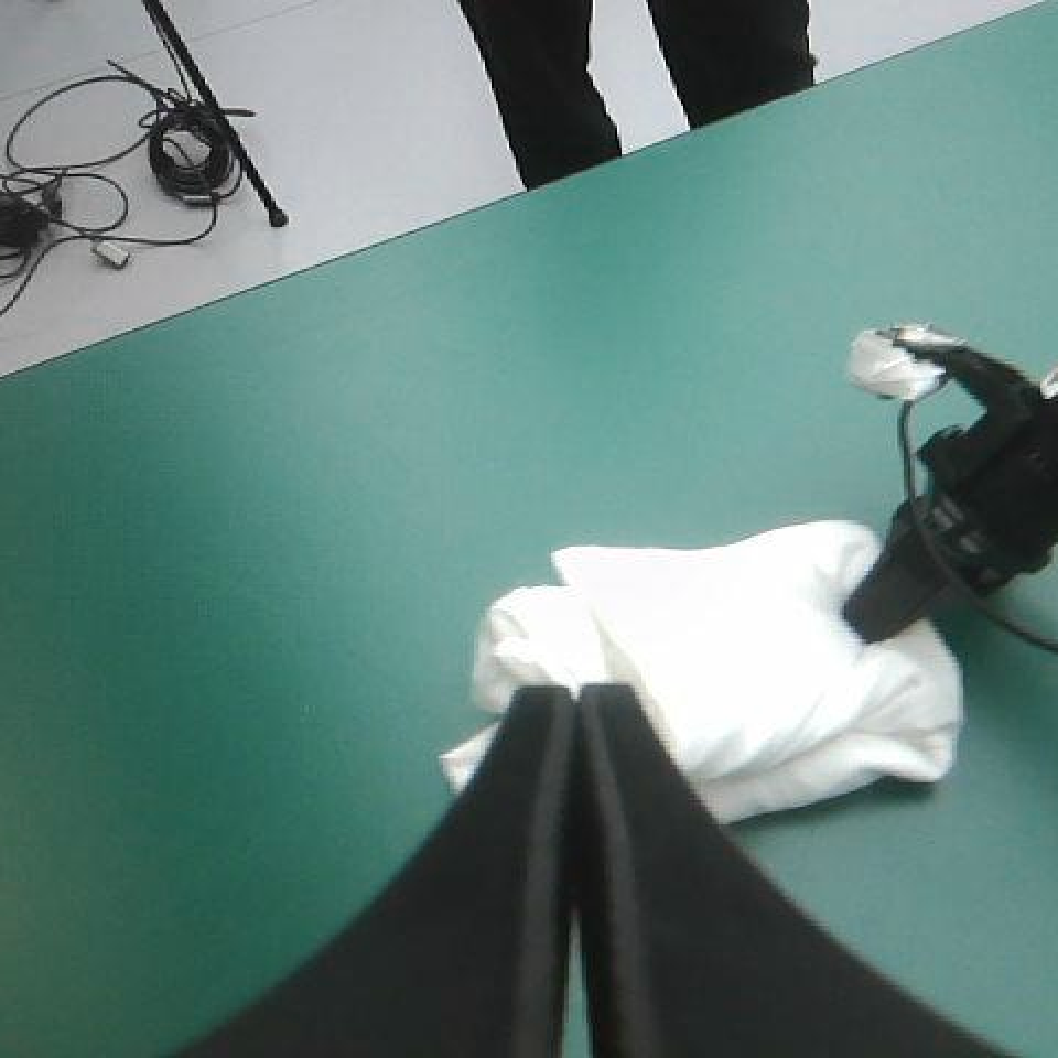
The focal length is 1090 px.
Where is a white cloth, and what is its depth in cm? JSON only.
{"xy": [770, 704], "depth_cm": 47.0}
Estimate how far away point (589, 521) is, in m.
0.598
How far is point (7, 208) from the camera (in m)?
1.892
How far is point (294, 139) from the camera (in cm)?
204.7
